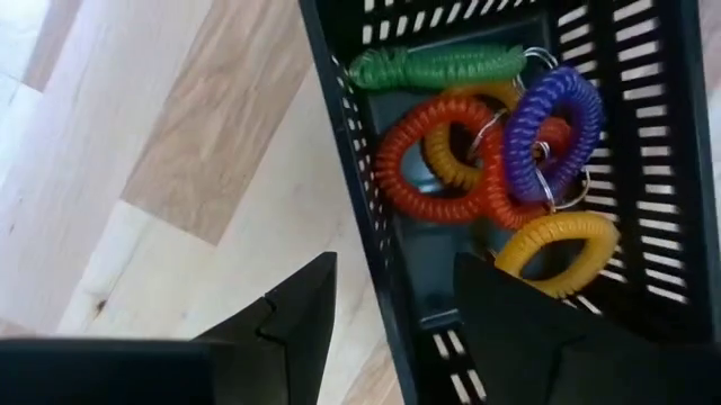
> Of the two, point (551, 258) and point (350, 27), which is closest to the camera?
It looks like point (350, 27) is nearer.
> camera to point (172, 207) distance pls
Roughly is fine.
6 inches or so.
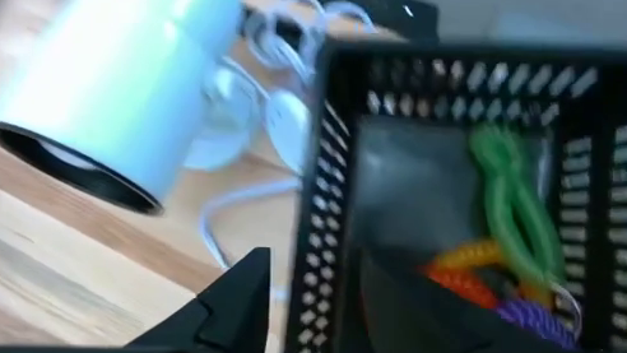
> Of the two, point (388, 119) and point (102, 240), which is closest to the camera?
It looks like point (388, 119) is nearer.
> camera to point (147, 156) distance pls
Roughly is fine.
8 inches or so.
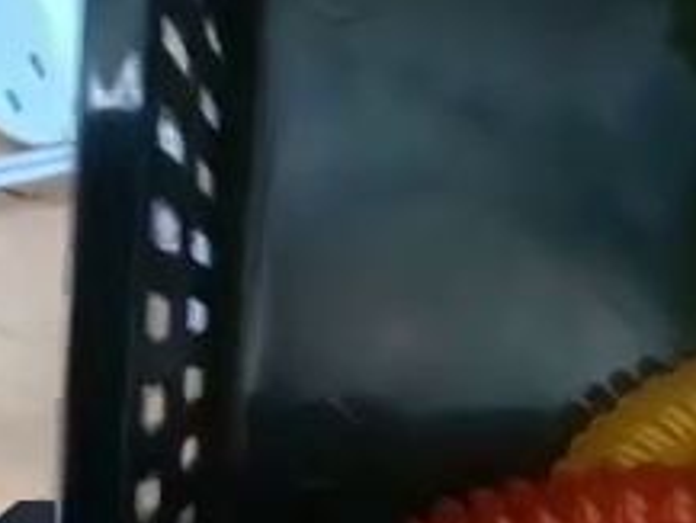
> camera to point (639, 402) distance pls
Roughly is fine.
5 inches or so.
